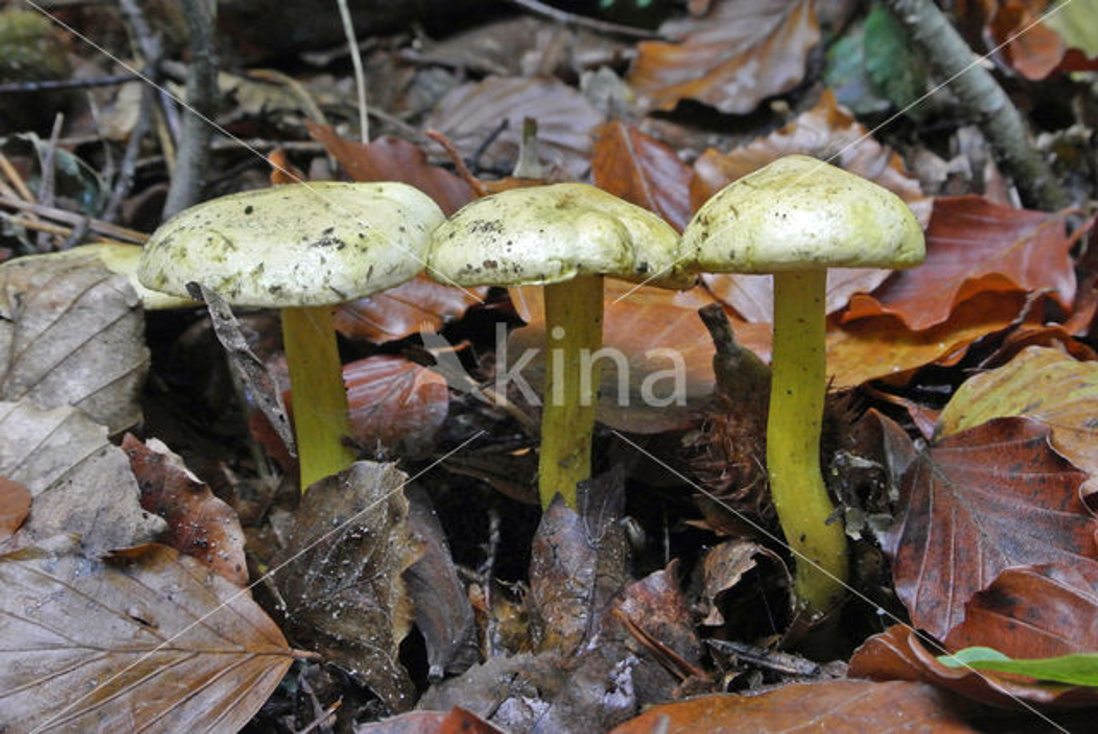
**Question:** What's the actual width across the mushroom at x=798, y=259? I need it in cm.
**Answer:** Around 4.3cm, I'd say.

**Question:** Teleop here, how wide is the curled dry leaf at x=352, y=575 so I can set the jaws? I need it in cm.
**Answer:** Something like 3.0cm.

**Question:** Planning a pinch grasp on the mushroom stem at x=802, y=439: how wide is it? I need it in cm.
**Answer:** 1.1cm, roughly.

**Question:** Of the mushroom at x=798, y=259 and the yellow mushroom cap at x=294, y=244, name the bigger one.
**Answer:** The bigger one is the mushroom.

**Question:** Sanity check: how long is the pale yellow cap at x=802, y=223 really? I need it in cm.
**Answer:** Around 4.3cm, longest side.

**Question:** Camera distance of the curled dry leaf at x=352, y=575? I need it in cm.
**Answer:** 25.4cm or so.

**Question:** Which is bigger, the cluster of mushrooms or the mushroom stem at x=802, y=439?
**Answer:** Looks like the cluster of mushrooms.

